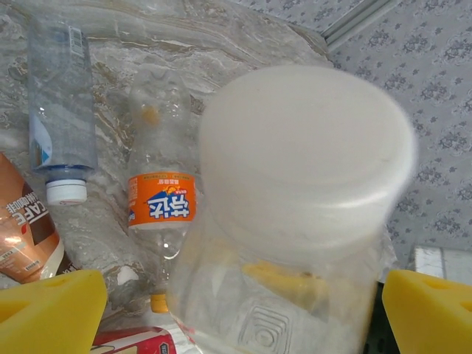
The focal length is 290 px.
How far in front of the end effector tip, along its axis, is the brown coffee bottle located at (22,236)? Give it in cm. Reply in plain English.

Approximately 10.5 cm.

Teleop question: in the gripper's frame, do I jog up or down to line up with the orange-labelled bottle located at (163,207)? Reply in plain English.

Move down.

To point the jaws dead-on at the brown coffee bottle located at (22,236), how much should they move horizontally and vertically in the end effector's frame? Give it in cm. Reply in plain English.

Shift 16.6 cm left and 6.1 cm down.

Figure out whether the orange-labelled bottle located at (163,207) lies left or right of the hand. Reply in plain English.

Looks like left.

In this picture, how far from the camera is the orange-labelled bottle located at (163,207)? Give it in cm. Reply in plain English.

I'd say 27.5 cm.

